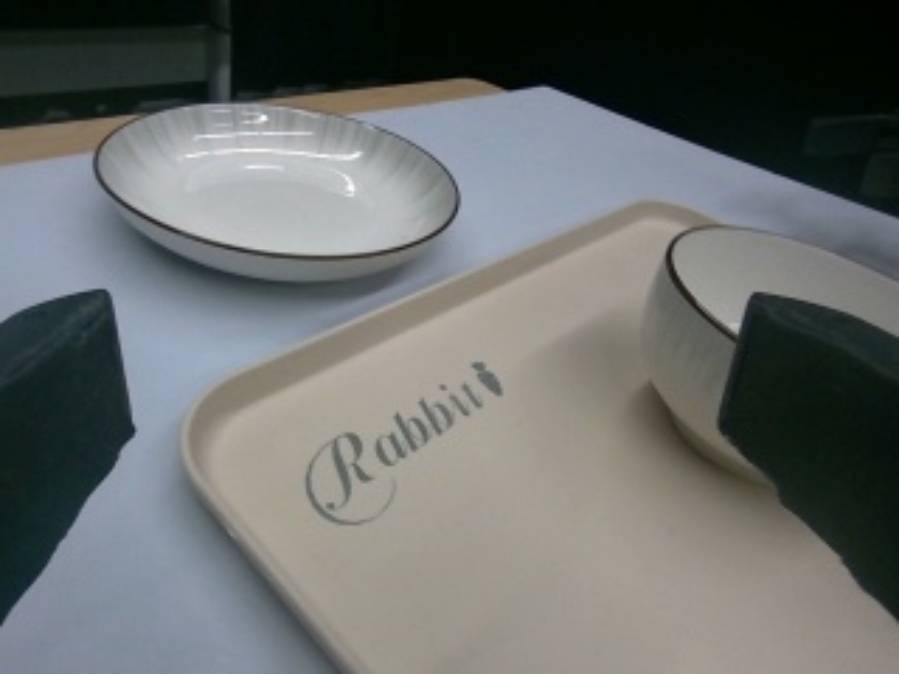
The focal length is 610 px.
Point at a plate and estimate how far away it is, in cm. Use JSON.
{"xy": [271, 181], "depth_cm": 35.6}
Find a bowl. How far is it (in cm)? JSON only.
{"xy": [698, 324], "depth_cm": 19.4}
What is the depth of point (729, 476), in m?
0.229
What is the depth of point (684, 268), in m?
0.246
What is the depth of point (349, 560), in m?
0.175
